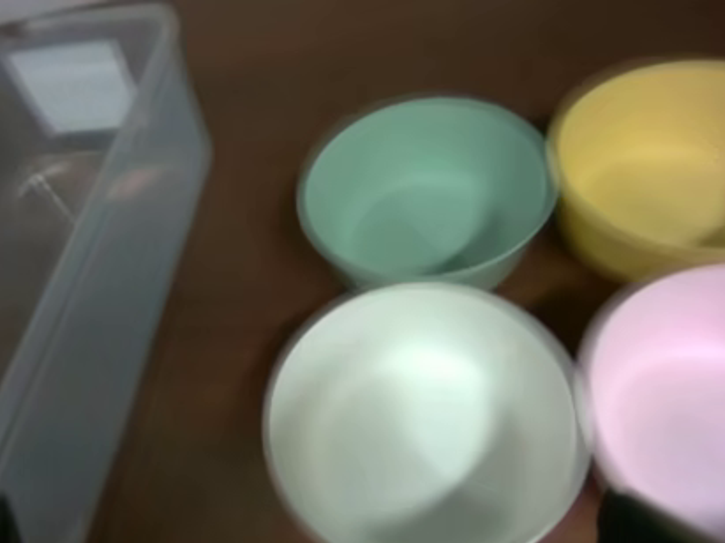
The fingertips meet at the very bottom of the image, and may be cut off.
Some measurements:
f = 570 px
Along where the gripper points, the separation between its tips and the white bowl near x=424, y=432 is one hundred forty-four millimetres.
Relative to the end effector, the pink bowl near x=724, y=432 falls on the right.
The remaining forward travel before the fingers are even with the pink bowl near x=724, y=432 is one hundred twenty millimetres.
